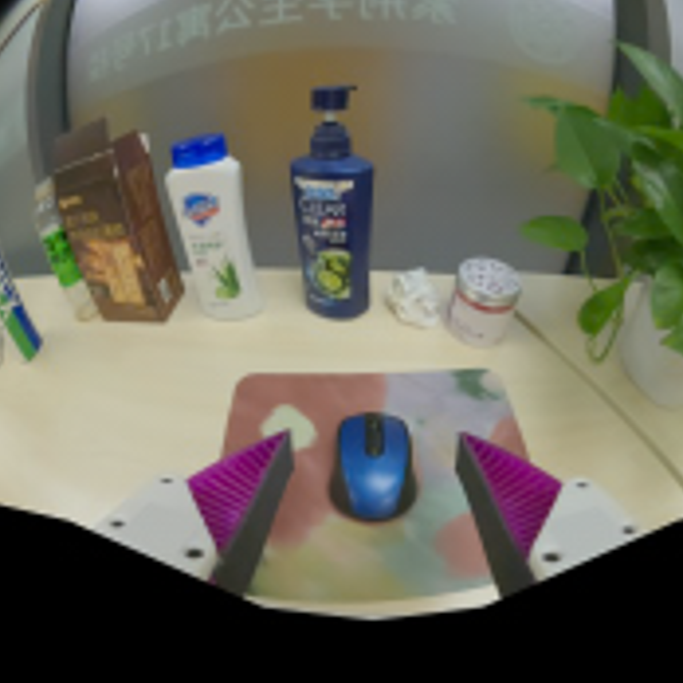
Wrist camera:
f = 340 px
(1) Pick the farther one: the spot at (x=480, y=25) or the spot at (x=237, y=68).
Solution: The spot at (x=237, y=68).
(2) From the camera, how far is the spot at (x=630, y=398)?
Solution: 27.5 cm.
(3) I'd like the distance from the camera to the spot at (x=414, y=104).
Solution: 36.5 cm.
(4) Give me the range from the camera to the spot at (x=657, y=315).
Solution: 14.5 cm.
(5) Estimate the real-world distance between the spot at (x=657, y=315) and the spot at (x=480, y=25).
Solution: 40.9 cm.
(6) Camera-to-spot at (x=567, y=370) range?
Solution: 31.4 cm.
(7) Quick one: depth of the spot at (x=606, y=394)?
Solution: 28.2 cm.
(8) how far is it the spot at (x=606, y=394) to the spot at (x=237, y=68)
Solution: 61.1 cm.
